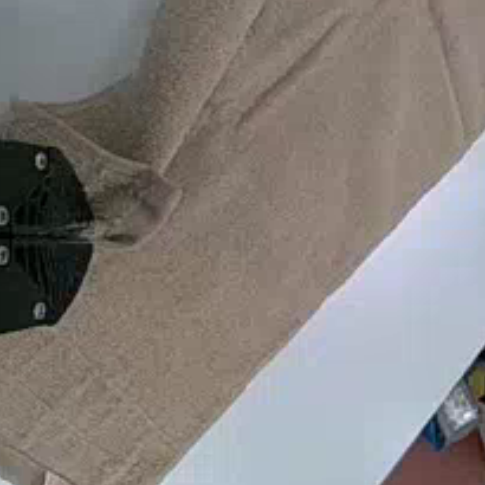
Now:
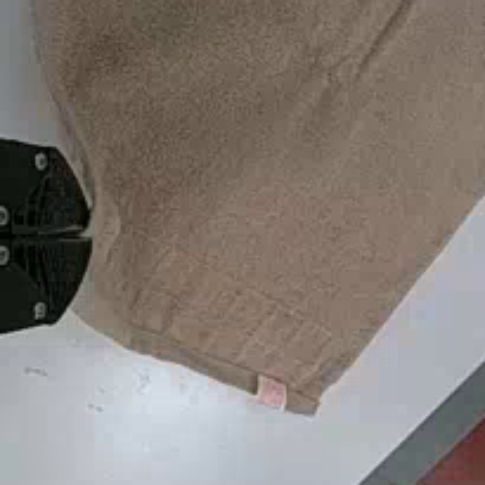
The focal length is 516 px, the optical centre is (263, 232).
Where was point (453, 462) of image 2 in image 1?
out of view
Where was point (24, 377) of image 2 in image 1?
out of view
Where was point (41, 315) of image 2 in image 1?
on the gripper
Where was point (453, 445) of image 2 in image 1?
out of view
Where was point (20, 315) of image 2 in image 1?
on the gripper
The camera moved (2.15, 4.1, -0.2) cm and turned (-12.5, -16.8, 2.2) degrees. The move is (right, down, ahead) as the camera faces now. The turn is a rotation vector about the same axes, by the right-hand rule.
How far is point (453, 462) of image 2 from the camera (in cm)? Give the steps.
Same point in image 1: out of view, so can't triangulate
Depth ≈ 205.1 cm
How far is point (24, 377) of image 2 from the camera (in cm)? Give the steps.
Same point in image 1: out of view, so can't triangulate
Depth ≈ 31.5 cm
